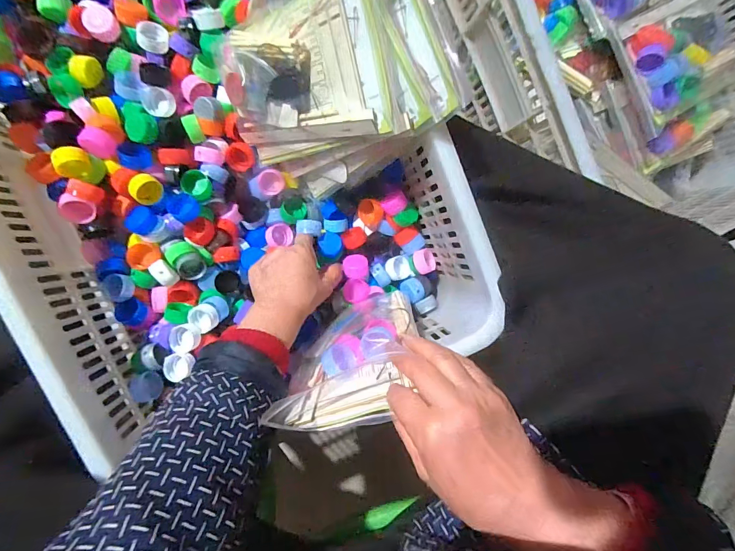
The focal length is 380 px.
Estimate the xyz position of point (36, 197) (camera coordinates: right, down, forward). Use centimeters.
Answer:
(-34.8, -8.2, 40.3)

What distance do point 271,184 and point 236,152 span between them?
0.06 meters

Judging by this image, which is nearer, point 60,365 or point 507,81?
point 60,365

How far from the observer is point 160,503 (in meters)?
0.23

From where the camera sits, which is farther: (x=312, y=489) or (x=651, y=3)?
(x=312, y=489)

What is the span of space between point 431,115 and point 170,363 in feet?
1.28

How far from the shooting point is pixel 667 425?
0.27 metres

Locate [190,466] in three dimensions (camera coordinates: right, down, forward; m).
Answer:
(-0.116, 0.125, 0.251)

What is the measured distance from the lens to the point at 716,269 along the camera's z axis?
0.26 metres

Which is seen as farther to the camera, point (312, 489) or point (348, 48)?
point (312, 489)

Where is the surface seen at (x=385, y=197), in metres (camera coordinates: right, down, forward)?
(0.023, -0.099, 0.490)

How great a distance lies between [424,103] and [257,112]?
0.653ft

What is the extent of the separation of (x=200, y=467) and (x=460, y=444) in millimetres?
170

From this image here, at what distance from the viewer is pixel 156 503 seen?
8.96 inches

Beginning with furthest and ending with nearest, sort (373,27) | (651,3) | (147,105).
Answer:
(651,3), (147,105), (373,27)

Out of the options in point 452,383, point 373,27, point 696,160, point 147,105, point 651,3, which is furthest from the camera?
point 696,160

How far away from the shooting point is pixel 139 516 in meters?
0.22

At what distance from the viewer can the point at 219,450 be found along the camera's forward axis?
0.27 meters

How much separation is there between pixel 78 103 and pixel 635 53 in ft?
2.19

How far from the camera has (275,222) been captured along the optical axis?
19.86 inches

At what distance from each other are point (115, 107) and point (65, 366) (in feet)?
0.92

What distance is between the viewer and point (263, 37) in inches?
15.31

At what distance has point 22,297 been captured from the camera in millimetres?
338
